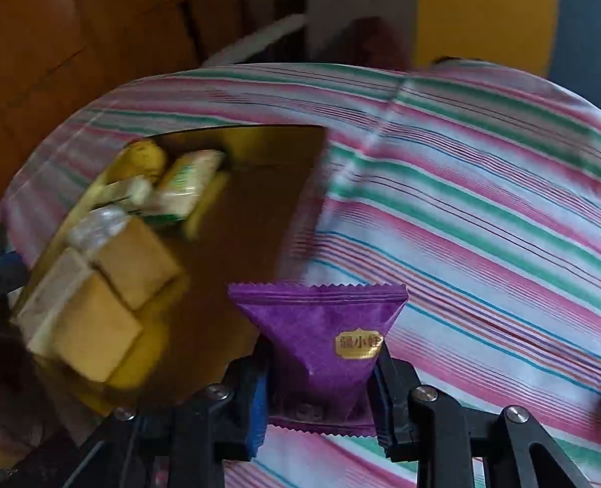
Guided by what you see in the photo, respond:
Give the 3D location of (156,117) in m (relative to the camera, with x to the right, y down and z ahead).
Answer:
(-0.267, -0.232, 0.494)

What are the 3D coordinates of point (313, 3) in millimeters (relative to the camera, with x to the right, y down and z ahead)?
(30, -786, 793)

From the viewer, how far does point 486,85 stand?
323 mm

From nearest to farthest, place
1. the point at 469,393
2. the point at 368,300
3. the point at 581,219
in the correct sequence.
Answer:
the point at 368,300 < the point at 469,393 < the point at 581,219

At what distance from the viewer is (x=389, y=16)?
70.1cm

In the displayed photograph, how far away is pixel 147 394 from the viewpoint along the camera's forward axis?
8.04 inches

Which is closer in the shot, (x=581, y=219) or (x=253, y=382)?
(x=253, y=382)

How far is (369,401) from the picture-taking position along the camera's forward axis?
9.3 cm

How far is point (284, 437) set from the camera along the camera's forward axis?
0.567ft

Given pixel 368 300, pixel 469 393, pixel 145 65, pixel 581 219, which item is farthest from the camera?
pixel 145 65

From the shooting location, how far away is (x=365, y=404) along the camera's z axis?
0.096m

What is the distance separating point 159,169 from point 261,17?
1281 millimetres

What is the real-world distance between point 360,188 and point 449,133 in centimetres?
14.4

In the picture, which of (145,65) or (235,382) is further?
(145,65)

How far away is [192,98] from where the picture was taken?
50.0 cm

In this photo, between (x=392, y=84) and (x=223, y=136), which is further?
(x=392, y=84)

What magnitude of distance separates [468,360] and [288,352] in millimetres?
156

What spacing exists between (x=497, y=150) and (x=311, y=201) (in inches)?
9.44

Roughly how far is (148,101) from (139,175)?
1.171 ft

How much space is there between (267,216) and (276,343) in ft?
0.652

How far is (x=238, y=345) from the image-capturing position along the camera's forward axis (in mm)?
217

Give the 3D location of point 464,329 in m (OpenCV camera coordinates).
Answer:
(0.118, 0.062, 0.197)

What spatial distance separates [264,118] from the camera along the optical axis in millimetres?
397
